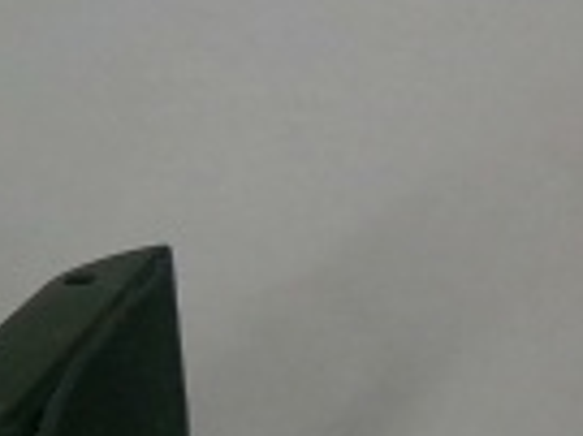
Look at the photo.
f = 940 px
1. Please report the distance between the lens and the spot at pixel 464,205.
193 mm
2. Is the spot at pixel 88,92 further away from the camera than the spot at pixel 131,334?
yes
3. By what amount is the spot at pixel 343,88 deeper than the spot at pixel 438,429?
34 mm
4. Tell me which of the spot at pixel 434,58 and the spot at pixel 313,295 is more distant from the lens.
the spot at pixel 434,58
